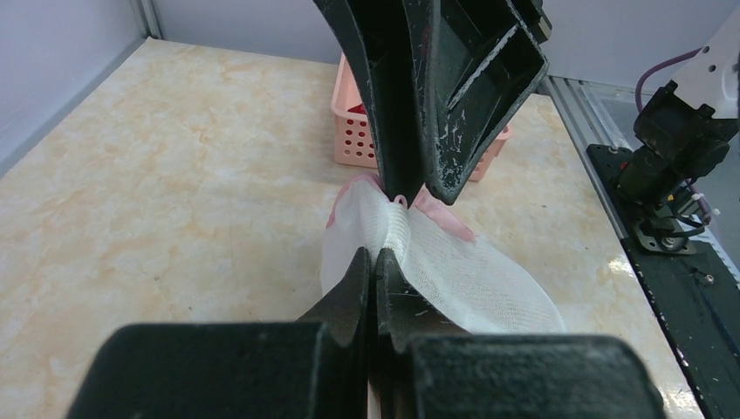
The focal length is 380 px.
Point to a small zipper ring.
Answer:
(402, 202)

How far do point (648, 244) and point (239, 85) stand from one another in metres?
0.59

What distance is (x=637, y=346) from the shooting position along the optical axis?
1.194ft

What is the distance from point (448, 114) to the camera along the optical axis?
0.481 ft

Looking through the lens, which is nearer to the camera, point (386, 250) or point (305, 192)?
point (386, 250)

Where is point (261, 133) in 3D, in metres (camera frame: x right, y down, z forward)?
(-0.154, -0.102, 0.504)

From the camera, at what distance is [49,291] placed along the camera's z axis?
1.064 ft

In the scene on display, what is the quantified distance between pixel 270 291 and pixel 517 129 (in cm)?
44.7

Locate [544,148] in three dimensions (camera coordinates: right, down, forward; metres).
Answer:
(0.253, -0.091, 0.564)

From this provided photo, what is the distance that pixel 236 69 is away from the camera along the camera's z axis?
0.60 meters

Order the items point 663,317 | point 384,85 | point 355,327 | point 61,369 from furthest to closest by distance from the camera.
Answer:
1. point 663,317
2. point 61,369
3. point 384,85
4. point 355,327

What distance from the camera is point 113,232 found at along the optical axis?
0.37m

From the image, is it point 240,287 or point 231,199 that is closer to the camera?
point 240,287

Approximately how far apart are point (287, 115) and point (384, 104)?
40.4 cm

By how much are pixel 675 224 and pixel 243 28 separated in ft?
2.42

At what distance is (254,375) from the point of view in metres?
0.03

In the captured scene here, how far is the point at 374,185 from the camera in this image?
0.551ft

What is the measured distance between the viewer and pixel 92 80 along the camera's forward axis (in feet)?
1.79
